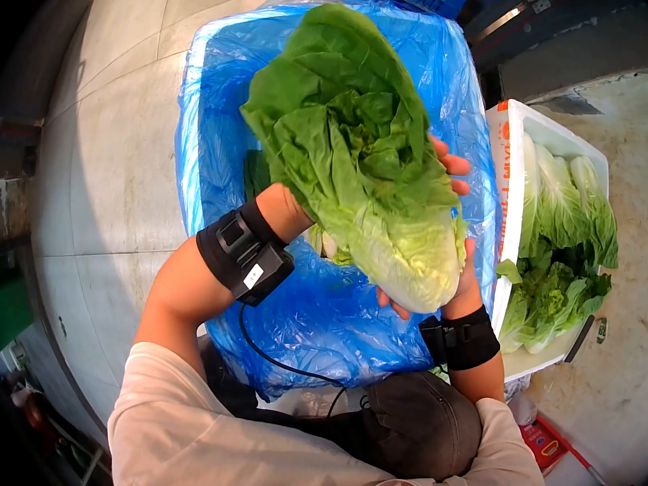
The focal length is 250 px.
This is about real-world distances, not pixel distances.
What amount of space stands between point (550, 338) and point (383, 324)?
456 mm

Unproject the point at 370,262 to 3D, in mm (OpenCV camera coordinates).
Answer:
(39, 16, 208)

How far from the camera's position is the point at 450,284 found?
225mm

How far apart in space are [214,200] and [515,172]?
0.473m

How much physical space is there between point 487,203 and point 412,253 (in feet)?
0.686

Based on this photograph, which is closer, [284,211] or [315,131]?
[315,131]

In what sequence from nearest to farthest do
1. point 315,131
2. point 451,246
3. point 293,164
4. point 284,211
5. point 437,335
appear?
1. point 315,131
2. point 293,164
3. point 451,246
4. point 284,211
5. point 437,335

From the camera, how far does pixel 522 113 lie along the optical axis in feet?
0.927

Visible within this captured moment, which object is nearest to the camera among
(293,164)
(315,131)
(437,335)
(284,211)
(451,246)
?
(315,131)

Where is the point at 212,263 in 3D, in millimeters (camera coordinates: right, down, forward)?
(-117, 21, 243)

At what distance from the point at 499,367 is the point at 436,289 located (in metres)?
0.227

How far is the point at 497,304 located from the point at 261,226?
0.396 m

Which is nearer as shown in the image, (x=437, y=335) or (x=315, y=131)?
(x=315, y=131)

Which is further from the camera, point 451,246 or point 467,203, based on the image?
point 467,203

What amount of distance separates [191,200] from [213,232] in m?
0.072

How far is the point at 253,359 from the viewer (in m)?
0.328

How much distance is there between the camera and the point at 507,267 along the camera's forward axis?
326 millimetres

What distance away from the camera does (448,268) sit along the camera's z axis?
0.703 feet

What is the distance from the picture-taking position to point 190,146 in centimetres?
26.7

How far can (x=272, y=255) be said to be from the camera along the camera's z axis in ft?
0.749

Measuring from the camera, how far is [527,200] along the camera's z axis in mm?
336

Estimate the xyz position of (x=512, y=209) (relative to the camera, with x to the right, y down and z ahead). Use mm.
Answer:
(306, -55, 319)

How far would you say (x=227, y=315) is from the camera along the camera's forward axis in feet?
1.041
